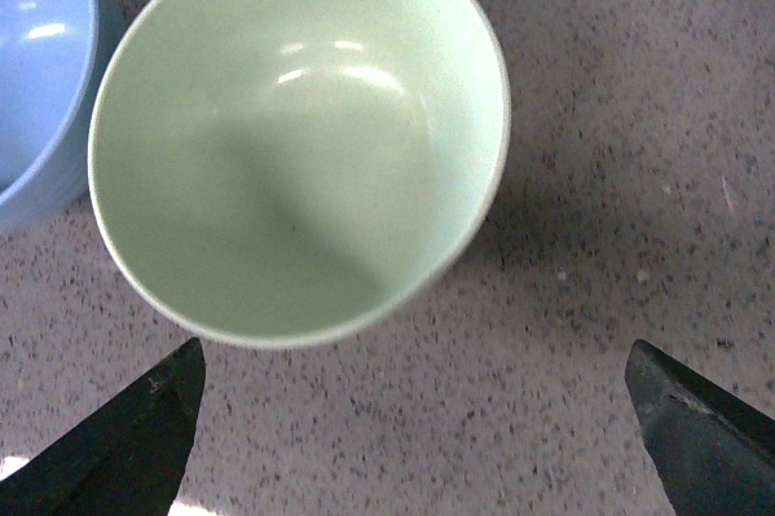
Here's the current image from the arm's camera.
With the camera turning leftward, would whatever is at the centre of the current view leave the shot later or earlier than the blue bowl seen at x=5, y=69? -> earlier
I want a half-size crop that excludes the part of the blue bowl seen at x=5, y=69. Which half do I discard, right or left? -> left
